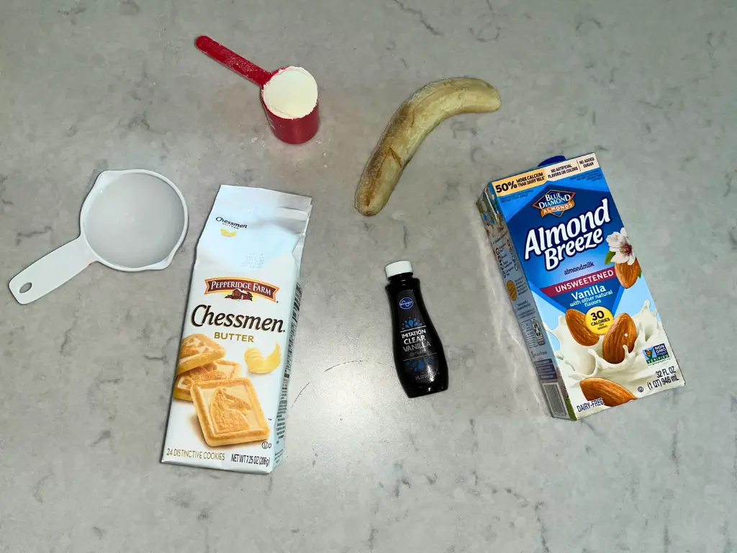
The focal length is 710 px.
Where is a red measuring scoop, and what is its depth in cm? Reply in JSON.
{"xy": [281, 120], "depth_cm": 58.3}
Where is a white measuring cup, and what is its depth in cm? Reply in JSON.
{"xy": [115, 232], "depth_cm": 60.0}
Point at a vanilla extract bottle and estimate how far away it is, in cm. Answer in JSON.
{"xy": [413, 335], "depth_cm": 59.0}
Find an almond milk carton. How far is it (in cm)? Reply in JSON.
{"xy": [577, 288], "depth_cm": 55.2}
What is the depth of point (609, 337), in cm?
54.4
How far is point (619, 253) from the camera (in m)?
0.558
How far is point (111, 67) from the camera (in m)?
0.642
